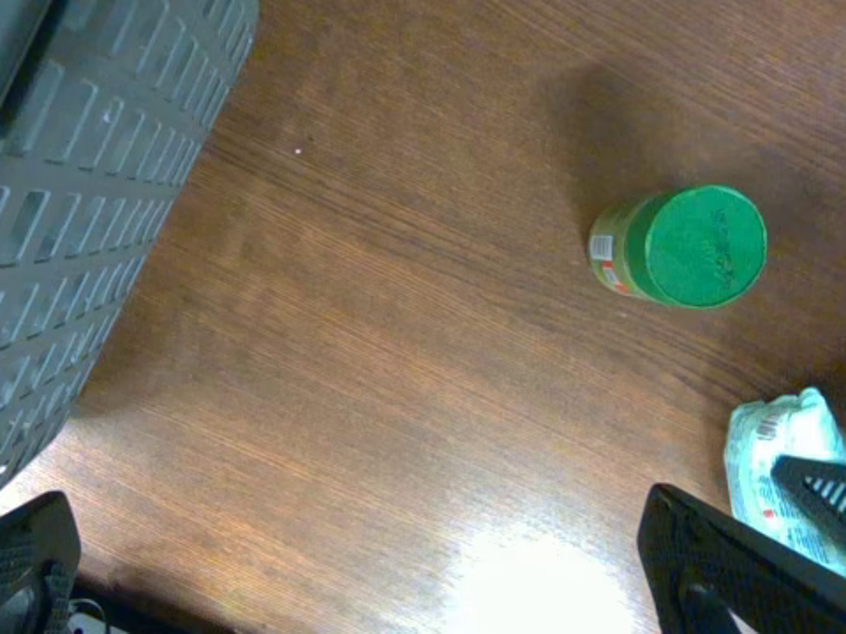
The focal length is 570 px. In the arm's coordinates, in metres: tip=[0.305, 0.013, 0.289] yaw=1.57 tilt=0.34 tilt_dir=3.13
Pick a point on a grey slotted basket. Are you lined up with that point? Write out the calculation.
Grey slotted basket: pixel (18, 228)
Spot straight below the gripper: (362, 318)
Gap right in the image ≈ -0.110 m
Gap up in the image ≈ 0.052 m
Image right, in the arm's axes = (cos(yaw), sin(yaw)) = (cos(1.57), sin(1.57)) = (0.001, 1.000)
Image up, in the arm's axes = (-sin(yaw), cos(yaw)) = (-1.000, 0.001)
Move = gap right · image right + gap up · image up = -0.110 · (0.001, 1.000) + 0.052 · (-1.000, 0.001) = (-0.052, -0.110) m
Goal = tip + move = (0.305, 0.013) + (-0.052, -0.110) = (0.253, -0.097) m
Length of the move = √((-0.052)² + (-0.110)²) = 0.122 m
Lined up (within 0.02 m)? 0.122 ≥ 0.02, so no
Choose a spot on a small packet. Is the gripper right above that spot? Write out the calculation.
Small packet: pixel (778, 428)
Spot straight below the gripper: (362, 318)
Gap right in the image ≈ 0.264 m
Gap up in the image ≈ -0.064 m
Image right, in the arm's axes = (cos(yaw), sin(yaw)) = (cos(1.57), sin(1.57)) = (0.001, 1.000)
Image up, in the arm's axes = (-sin(yaw), cos(yaw)) = (-1.000, 0.001)
Move = gap right · image right + gap up · image up = 0.264 · (0.001, 1.000) + (-0.064) · (-1.000, 0.001) = (0.064, 0.264) m
Goal = tip + move = (0.305, 0.013) + (0.064, 0.264) = (0.369, 0.277) m
Length of the move = √(0.064² + 0.264²) = 0.272 m
Lined up (within 0.02 m)? 0.272 ≥ 0.02, so no
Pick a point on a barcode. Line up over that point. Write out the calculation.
Barcode: pixel (601, 243)
Spot straight below the gripper: (362, 318)
Gap right in the image ≈ 0.151 m
Gap up in the image ≈ 0.052 m
Image right, in the arm's axes = (cos(yaw), sin(yaw)) = (cos(1.57), sin(1.57)) = (0.001, 1.000)
Image up, in the arm's axes = (-sin(yaw), cos(yaw)) = (-1.000, 0.001)
Move = gap right · image right + gap up · image up = 0.151 · (0.001, 1.000) + 0.052 · (-1.000, 0.001) = (-0.052, 0.151) m
Goal = tip + move = (0.305, 0.013) + (-0.052, 0.151) = (0.253, 0.164) m
Length of the move = √((-0.052)² + 0.151²) = 0.160 m
Lined up to begin with (within 0.02 m)? 0.160 ≥ 0.02, so no
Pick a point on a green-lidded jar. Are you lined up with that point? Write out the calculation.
Green-lidded jar: pixel (675, 243)
Spot straight below the gripper: (362, 318)
Gap right in the image ≈ 0.167 m
Gap up in the image ≈ 0.051 m
Image right, in the arm's axes = (cos(yaw), sin(yaw)) = (cos(1.57), sin(1.57)) = (0.001, 1.000)
Image up, in the arm's axes = (-sin(yaw), cos(yaw)) = (-1.000, 0.001)
Move = gap right · image right + gap up · image up = 0.167 · (0.001, 1.000) + 0.051 · (-1.000, 0.001) = (-0.051, 0.167) m
Goal = tip + move = (0.305, 0.013) + (-0.051, 0.167) = (0.254, 0.180) m
Length of the move = √((-0.051)² + 0.167²) = 0.175 m
Lined up (within 0.02 m)? 0.175 ≥ 0.02, so no
